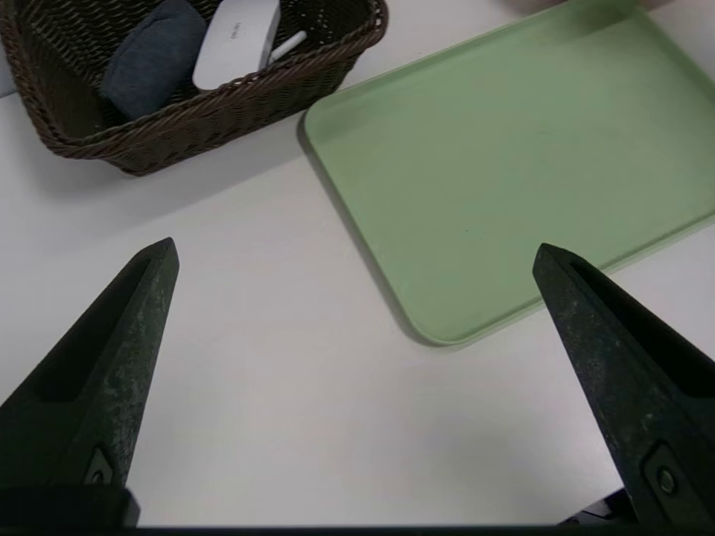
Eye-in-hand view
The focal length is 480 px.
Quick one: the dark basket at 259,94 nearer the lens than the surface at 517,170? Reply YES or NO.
YES.
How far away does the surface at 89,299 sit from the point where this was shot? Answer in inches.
Around 15.8 inches.
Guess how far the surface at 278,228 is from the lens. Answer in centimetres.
The camera is 43.3 centimetres from the surface at 278,228.
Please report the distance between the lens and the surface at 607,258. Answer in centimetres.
43.2 centimetres, roughly.
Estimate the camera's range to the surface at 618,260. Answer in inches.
16.9 inches or so.
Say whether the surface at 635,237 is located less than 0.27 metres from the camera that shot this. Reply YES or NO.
NO.
